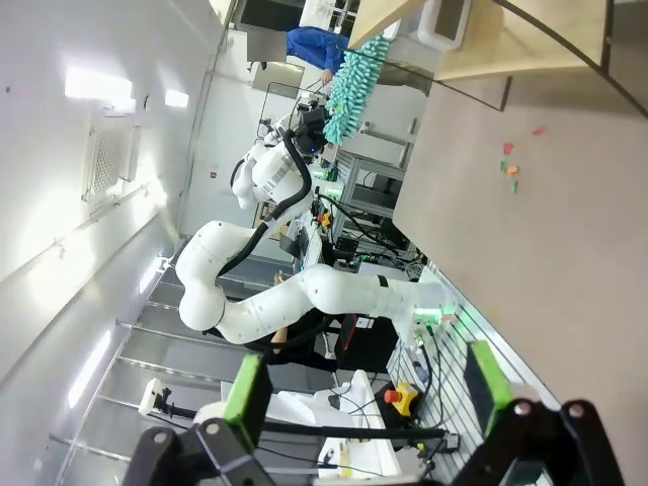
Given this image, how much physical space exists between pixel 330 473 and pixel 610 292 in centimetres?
109.3

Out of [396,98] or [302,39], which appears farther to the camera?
[396,98]

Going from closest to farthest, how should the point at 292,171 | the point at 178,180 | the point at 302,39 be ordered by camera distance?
the point at 292,171, the point at 302,39, the point at 178,180

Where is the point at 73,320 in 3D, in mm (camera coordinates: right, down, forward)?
(-1945, 544, 2476)

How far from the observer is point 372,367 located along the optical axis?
2.39m

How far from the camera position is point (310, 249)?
2.59 meters

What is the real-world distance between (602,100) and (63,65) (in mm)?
2426

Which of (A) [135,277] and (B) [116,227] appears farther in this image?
(A) [135,277]

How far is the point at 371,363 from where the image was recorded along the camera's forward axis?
2.37 metres

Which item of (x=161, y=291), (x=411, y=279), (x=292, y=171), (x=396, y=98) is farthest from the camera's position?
(x=161, y=291)

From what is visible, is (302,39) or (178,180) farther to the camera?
(178,180)

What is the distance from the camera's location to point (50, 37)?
4.444 ft

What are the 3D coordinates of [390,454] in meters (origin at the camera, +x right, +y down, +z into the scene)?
(0.190, 0.518, 0.839)

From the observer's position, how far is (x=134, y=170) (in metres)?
3.13

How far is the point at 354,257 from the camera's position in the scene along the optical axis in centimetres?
254.4

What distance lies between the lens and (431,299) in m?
0.96

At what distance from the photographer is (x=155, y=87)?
10.445 ft

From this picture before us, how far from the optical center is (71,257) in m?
2.29

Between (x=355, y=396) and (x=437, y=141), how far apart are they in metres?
0.80

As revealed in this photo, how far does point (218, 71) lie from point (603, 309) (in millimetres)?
5803

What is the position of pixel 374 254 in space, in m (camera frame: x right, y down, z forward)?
(0.390, 0.014, 2.462)

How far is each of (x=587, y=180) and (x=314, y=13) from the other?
4.74 m

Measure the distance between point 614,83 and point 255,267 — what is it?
17.627 ft
